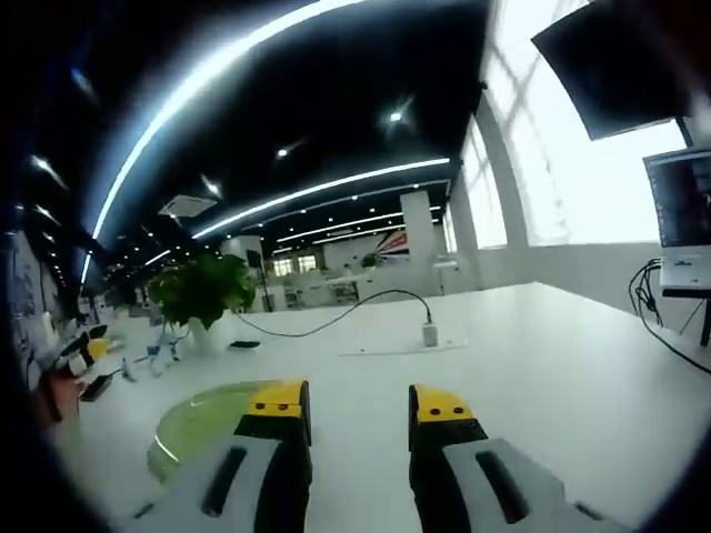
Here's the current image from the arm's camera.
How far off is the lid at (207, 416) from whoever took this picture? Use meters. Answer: Approx. 0.178 m
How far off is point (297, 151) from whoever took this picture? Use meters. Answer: Approx. 3.142 m
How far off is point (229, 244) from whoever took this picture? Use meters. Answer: Approx. 5.231 m
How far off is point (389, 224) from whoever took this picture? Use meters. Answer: Approx. 5.468 m
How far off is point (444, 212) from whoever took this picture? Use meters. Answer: Approx. 5.696 m
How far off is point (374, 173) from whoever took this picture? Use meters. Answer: Approx. 4.092 m
